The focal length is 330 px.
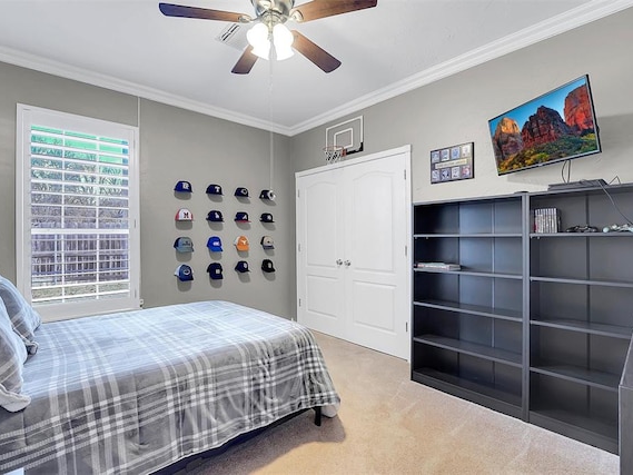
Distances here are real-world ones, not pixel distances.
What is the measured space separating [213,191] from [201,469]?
113 inches

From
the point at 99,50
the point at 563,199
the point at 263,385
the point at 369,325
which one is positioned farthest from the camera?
the point at 369,325

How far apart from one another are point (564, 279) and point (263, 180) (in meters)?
3.49

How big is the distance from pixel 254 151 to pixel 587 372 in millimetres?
3997

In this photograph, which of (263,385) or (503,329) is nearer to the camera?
(263,385)

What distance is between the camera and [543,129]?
2.19 m

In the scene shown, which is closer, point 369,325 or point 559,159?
point 559,159

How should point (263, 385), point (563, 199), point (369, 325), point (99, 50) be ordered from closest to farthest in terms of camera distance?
point (263, 385), point (563, 199), point (99, 50), point (369, 325)

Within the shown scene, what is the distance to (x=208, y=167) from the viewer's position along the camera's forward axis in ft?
13.1

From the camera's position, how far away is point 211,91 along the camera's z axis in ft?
11.7

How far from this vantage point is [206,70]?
10.2ft

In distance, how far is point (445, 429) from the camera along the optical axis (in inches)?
85.5

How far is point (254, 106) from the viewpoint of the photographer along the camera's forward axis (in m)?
3.95

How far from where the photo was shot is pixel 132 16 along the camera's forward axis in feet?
7.74

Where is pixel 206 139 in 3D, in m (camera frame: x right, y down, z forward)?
(-1.32, -1.18, 3.98)

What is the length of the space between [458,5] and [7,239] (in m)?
3.96

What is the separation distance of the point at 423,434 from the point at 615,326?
55.1 inches

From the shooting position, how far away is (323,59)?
7.22 feet

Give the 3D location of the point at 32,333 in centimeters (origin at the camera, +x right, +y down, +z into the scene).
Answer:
(-167, 56, 195)

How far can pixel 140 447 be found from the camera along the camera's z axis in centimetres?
147

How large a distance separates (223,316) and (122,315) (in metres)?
0.84

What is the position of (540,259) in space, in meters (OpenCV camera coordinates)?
(1.63, 0.16, 2.41)

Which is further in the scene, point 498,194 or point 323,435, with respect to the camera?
point 498,194
